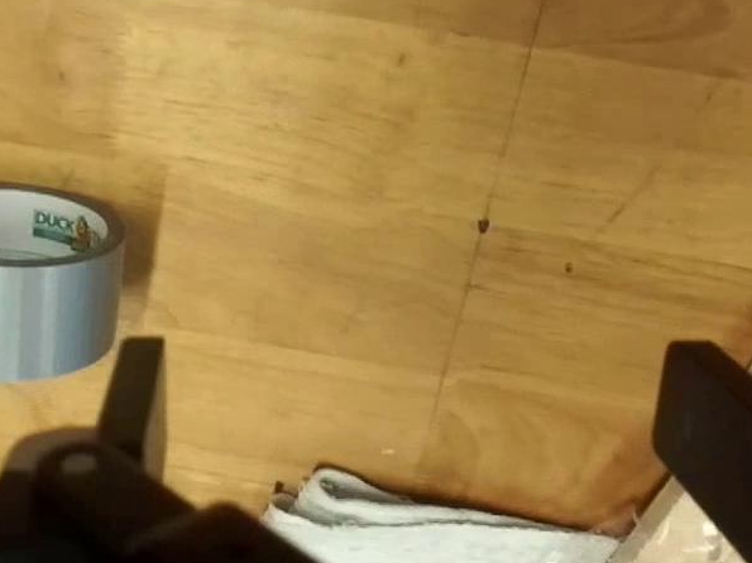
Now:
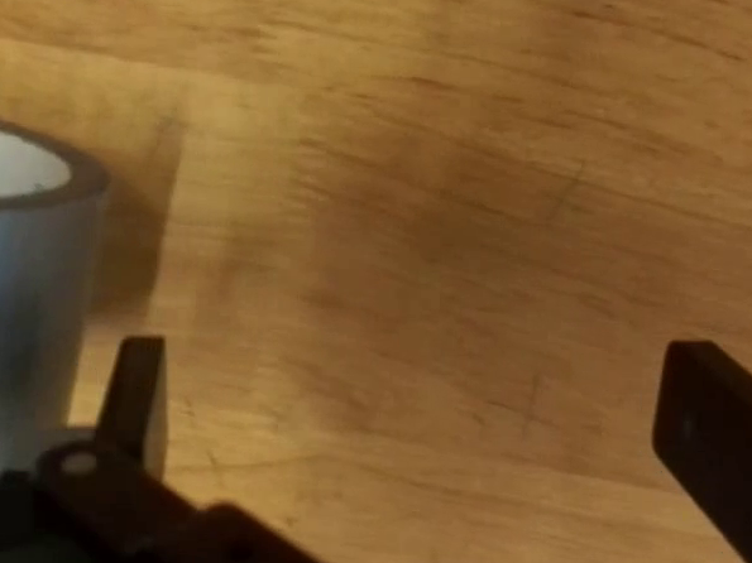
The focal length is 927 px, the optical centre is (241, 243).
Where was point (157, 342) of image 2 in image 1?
on the gripper
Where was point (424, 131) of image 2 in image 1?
[193, 182]
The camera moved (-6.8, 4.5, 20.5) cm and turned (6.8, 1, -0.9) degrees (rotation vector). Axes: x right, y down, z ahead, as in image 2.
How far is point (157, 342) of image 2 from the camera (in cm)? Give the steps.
Match in image 1: it moves with the camera, so can't triangulate
Estimated depth ≈ 15.3 cm
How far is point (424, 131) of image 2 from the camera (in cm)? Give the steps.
Match in image 1: (193, 182)
Lens distortion: small
With the camera's turn undone = (193, 182) rotated by (-6.8, -1, 0.9) degrees = (177, 291)
Disparity in x = 177 − 424 = -247 px
Pixels from centre = 177 − 241 = -64 px
Depth = (focal length × move right − pixels from centre × move ahead) ÷ disparity = (927 × (-6.8) − (-64) × 20.5) ÷ (-247) = (-6303.6 − (-1312)) ÷ (-247) = -4991.6 ÷ (-247) = 20.2 cm
